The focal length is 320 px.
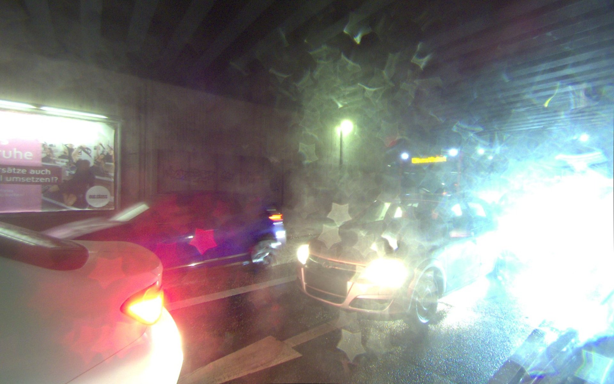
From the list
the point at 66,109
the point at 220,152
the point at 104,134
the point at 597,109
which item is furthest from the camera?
the point at 597,109

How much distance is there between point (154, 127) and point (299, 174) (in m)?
6.47

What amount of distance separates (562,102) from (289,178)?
483 inches

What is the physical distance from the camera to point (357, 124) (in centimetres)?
1956

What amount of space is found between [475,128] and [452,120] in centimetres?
332

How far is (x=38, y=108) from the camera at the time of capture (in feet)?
27.5

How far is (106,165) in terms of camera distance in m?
9.46

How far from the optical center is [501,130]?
20.5 m

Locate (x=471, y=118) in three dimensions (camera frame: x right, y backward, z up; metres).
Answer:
(9.39, -17.64, 3.74)

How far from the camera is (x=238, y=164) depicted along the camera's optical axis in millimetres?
12546

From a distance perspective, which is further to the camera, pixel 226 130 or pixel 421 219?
pixel 226 130

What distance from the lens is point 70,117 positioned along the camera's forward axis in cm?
884

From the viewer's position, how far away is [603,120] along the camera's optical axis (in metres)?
17.4

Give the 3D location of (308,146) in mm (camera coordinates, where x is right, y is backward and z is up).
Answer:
(265, -15081, 1936)

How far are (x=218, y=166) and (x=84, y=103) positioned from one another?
14.7ft

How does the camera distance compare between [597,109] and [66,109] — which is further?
[597,109]

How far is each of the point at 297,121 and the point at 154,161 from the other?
6607 millimetres

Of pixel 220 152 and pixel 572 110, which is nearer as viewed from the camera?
pixel 220 152

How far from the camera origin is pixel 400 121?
63.6 ft

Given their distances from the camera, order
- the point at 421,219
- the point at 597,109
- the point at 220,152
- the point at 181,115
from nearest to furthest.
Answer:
the point at 421,219 < the point at 181,115 < the point at 220,152 < the point at 597,109

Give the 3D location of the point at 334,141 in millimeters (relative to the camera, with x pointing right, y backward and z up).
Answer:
(1587, -16274, 2292)

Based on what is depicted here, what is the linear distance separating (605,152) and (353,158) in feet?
206

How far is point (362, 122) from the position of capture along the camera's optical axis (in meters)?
19.1
